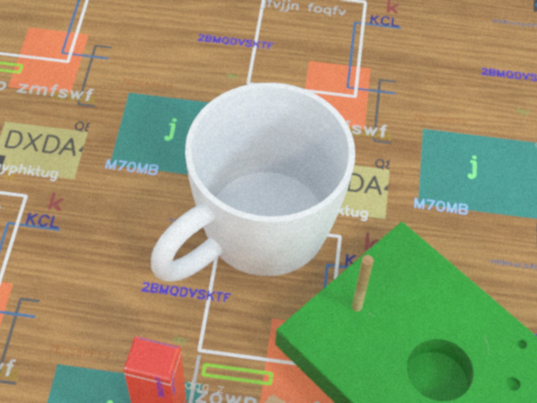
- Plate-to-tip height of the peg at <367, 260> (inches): 2
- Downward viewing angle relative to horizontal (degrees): 58
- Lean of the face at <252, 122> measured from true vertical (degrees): 6
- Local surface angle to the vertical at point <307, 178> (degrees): 10
